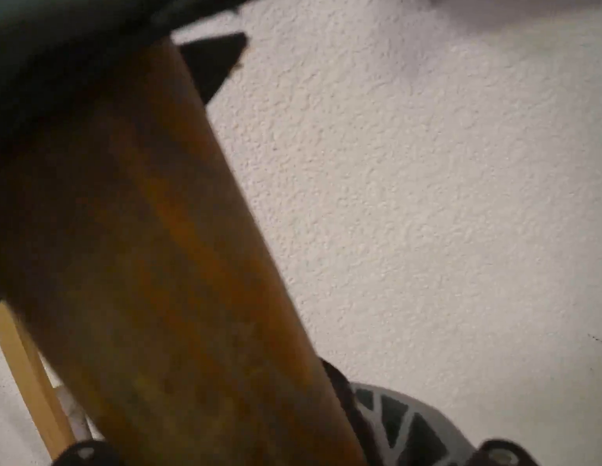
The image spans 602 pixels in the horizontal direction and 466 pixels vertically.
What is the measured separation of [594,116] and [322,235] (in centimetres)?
17.2

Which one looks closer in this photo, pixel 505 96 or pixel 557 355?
pixel 505 96

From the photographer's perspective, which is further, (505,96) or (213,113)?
(213,113)

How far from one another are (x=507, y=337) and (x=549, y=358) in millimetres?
36

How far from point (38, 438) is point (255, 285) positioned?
51.3cm

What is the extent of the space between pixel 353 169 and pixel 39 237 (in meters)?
0.20

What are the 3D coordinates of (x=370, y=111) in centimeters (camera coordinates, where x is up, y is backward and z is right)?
(7.0, -22.2, 4.0)

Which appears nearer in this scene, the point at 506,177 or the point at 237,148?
the point at 506,177

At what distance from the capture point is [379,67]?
0.21 meters

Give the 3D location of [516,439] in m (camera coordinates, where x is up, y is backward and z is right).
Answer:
(-0.159, -0.266, 0.171)

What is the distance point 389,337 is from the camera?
0.858 ft

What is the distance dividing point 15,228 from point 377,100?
203 mm

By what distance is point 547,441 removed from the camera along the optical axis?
260mm

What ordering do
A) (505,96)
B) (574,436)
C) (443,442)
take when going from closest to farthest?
(443,442) < (505,96) < (574,436)

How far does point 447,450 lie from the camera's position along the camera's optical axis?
7.5cm

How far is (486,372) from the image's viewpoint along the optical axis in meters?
0.26

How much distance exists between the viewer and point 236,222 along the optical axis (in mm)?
62

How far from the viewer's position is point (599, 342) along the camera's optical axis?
0.23m

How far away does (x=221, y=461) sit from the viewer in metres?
0.06

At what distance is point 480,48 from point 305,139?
108 millimetres

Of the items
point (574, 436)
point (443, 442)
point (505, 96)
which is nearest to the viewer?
point (443, 442)

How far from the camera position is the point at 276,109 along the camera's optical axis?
232 millimetres

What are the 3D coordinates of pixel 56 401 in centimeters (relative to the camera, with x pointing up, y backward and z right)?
(-13.8, -28.3, -20.6)
